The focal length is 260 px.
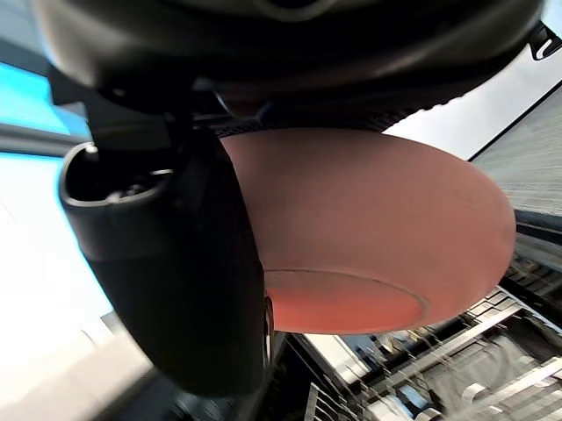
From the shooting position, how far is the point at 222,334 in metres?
0.063

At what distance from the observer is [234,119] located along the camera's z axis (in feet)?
0.211

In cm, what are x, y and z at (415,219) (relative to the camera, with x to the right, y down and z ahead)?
(4.0, 0.1, 8.2)

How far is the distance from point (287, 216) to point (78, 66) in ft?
0.179

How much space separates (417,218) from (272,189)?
4.6 centimetres

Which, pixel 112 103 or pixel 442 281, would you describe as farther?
pixel 442 281

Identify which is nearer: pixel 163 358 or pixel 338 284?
pixel 163 358

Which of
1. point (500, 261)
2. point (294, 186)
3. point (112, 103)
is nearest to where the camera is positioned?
point (112, 103)

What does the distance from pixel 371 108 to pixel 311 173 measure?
0.024 metres

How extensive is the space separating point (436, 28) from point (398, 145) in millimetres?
40

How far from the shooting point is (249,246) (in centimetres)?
6.7

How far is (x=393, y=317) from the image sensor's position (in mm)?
133

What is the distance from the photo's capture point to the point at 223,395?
0.242 feet

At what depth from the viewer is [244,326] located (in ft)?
0.218

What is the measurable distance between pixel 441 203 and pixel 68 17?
0.317 ft

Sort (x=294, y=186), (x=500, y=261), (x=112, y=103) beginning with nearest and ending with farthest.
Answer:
(x=112, y=103) → (x=294, y=186) → (x=500, y=261)

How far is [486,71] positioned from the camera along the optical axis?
5.2cm

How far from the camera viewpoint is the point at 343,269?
0.080m

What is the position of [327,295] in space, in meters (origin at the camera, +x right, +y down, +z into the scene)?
(0.020, 0.037, 0.122)

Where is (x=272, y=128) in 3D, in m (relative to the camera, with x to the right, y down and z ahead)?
(-0.003, -0.024, 0.074)

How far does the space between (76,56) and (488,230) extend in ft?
0.397

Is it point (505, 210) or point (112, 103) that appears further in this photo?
point (505, 210)

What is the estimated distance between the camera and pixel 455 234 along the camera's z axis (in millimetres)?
88
